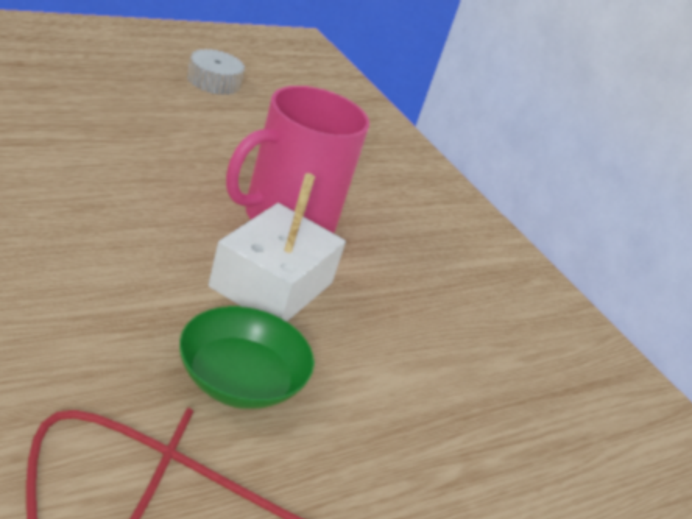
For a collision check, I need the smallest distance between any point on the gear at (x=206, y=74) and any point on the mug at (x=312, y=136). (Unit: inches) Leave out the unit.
6.6

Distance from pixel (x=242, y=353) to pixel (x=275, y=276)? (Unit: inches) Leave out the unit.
2.3

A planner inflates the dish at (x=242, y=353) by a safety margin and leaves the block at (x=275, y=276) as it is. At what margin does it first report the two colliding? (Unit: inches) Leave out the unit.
0.6

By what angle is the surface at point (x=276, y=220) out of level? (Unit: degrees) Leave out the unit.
0

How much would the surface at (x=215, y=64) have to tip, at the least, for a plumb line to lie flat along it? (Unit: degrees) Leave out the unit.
89

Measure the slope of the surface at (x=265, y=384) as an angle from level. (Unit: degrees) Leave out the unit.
0

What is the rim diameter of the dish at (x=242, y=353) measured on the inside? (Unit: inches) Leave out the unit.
3.4

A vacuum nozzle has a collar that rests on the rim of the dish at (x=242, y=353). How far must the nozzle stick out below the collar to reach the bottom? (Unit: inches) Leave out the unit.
0.7

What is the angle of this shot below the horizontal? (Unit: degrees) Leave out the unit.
34

